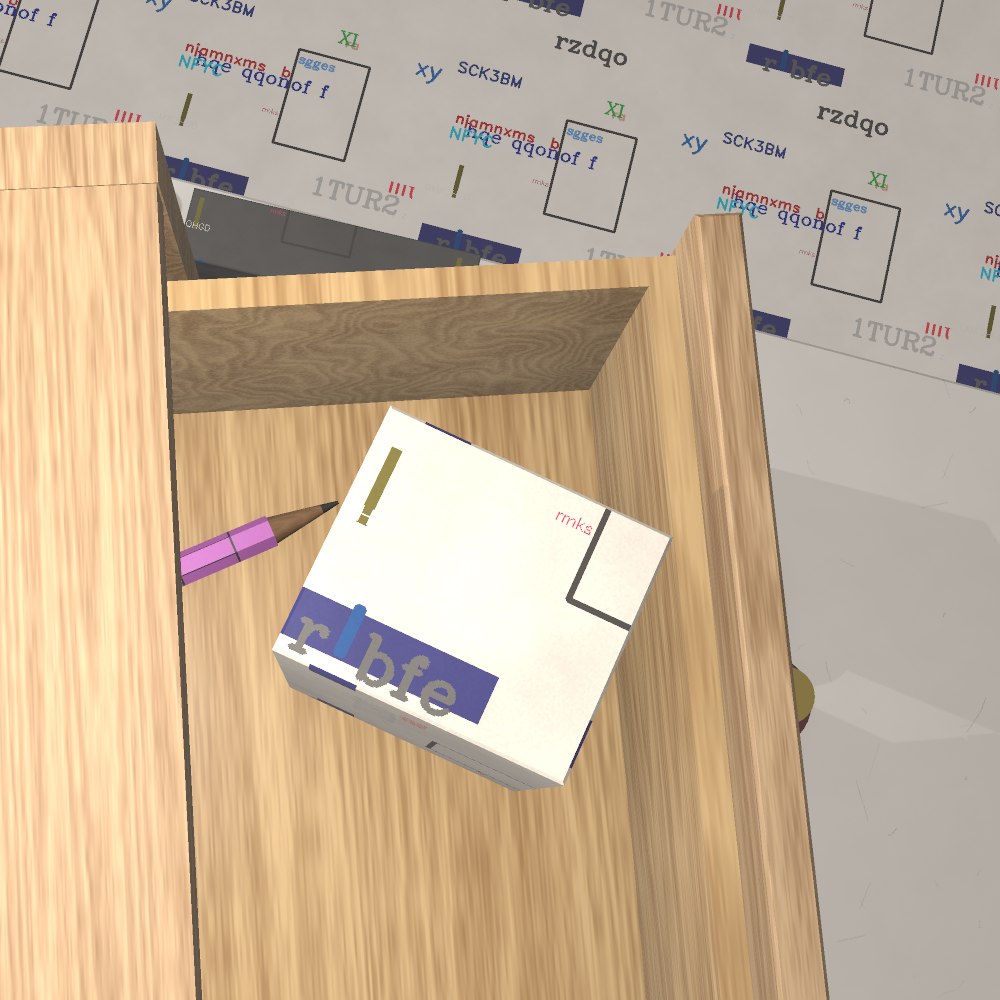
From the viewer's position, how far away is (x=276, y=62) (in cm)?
199.9

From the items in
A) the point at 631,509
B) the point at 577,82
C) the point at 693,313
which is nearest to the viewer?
the point at 693,313

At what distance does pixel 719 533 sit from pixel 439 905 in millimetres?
171

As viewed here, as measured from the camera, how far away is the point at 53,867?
1.179ft

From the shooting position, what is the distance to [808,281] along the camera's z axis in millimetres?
2008

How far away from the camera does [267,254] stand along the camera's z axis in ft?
3.326

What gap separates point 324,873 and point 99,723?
0.166 m

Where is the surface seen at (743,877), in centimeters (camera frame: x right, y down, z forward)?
(6.0, 9.3, 41.2)

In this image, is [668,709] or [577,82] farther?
[577,82]

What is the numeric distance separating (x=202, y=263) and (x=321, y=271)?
0.072m

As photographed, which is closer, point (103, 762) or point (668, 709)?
point (103, 762)

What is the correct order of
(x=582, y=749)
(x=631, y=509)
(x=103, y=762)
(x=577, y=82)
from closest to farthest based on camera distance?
(x=103, y=762)
(x=631, y=509)
(x=582, y=749)
(x=577, y=82)

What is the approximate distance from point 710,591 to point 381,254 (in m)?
0.630

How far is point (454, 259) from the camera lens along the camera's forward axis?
102.4 centimetres

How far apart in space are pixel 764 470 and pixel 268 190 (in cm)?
163.7

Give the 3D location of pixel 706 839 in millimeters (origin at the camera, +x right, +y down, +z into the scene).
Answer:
(51, 84, 416)

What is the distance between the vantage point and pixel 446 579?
40.7 cm

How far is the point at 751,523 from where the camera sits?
404 mm

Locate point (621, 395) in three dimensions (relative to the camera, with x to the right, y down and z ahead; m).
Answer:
(0.036, -0.031, 0.491)

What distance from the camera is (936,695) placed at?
1.044 metres

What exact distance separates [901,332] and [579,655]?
5.520 ft

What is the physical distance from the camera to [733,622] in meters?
0.405
